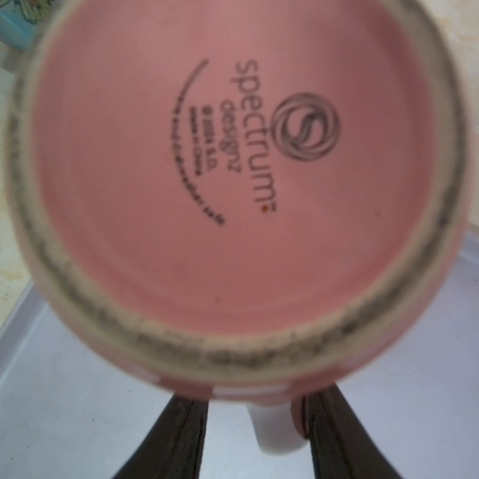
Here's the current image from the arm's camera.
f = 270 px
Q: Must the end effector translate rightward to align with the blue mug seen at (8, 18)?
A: No
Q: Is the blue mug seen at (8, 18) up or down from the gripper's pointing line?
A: Up
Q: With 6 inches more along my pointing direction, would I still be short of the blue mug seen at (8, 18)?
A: No
